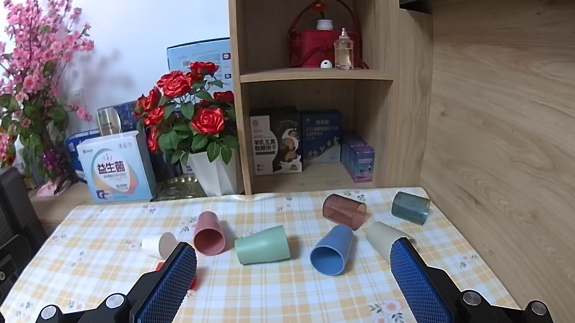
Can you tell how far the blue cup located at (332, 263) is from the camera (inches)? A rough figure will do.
Somewhere near 20 inches.
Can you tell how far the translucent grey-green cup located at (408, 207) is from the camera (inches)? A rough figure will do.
Somewhere near 25 inches.
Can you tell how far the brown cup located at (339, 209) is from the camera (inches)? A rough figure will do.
Somewhere near 25 inches.
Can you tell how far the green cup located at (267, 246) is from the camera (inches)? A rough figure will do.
Somewhere near 20 inches.
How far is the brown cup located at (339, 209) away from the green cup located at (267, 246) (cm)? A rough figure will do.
21 centimeters
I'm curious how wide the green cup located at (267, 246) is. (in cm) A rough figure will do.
That'd be about 6 centimeters.
